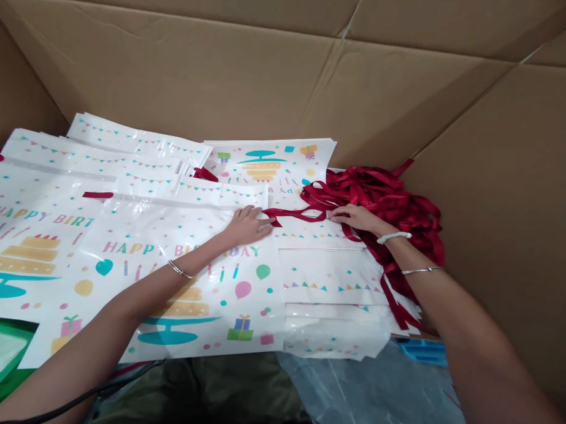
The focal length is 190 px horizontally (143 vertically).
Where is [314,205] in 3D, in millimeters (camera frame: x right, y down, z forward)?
(83, -25, 588)

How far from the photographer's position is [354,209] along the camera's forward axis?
502 mm

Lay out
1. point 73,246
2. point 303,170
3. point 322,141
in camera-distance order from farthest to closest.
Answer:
point 303,170
point 322,141
point 73,246

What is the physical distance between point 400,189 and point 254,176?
43.2cm

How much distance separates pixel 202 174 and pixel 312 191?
339 millimetres

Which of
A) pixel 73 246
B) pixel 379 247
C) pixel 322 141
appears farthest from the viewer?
pixel 322 141

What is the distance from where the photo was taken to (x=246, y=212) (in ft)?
1.481

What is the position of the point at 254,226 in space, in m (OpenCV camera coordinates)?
(-0.064, 0.042, 0.417)

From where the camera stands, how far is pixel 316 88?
1.623ft

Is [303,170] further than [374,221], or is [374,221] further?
[303,170]

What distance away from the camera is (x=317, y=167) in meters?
0.680

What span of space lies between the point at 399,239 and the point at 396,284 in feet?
0.472

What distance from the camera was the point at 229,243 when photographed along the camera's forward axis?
0.384 m

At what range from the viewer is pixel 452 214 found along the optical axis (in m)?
0.573

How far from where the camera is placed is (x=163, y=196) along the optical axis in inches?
16.75

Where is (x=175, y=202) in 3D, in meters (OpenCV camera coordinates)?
(-0.269, -0.031, 0.437)

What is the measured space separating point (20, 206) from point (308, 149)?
0.780 meters

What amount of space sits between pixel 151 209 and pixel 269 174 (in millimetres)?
405

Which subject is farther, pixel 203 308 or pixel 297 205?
pixel 297 205

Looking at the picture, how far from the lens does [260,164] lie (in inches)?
26.01

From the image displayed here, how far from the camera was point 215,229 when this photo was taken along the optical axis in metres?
0.422

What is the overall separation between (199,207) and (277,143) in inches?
14.04
